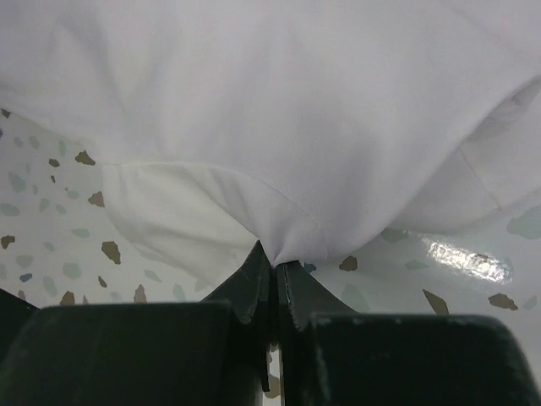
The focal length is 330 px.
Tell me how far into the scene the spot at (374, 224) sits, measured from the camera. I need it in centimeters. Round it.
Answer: 16
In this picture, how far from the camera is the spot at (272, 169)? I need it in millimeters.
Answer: 159
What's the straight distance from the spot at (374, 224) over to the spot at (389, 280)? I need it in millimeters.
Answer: 45
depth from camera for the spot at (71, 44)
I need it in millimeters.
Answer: 207
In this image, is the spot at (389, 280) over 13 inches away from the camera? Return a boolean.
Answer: false
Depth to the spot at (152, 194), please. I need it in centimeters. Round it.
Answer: 19
